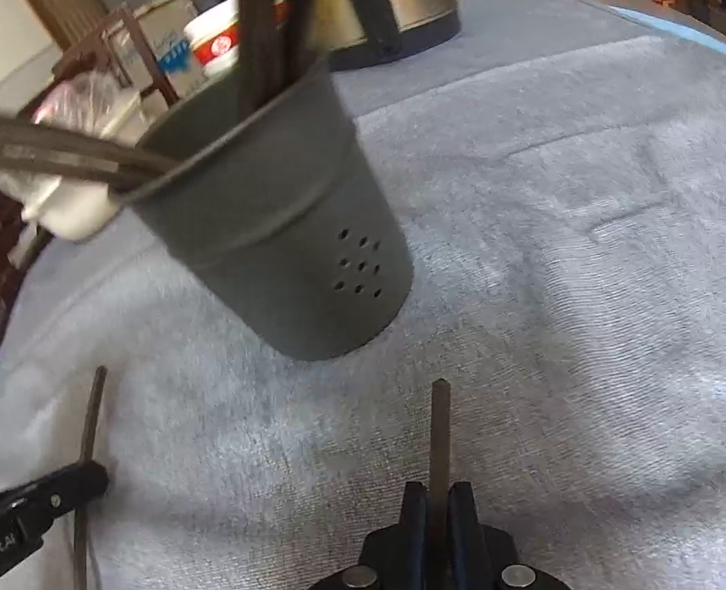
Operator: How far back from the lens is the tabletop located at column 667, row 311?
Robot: 12.7 centimeters
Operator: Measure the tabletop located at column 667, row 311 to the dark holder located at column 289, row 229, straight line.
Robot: 13.5 centimeters
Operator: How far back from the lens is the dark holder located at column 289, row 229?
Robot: 12.5 centimeters
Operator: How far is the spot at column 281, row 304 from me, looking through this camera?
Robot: 14.6 centimeters
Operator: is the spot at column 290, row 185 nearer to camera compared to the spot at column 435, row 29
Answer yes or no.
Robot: Yes
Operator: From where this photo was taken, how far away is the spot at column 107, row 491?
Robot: 17.9 centimeters
